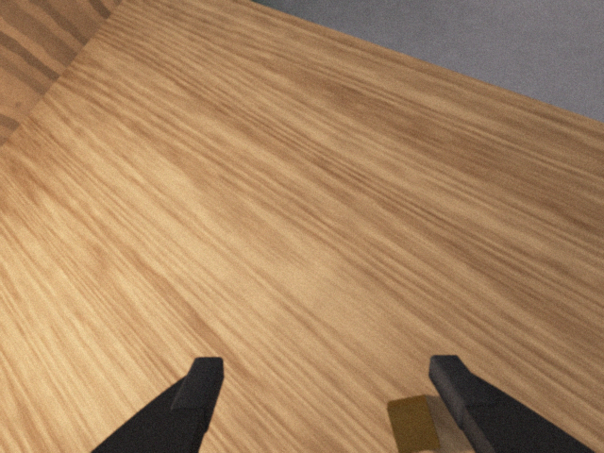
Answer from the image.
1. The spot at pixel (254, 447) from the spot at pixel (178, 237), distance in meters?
0.331 m
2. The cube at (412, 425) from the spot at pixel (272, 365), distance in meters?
0.188 m
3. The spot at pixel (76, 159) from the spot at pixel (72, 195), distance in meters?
0.086 m
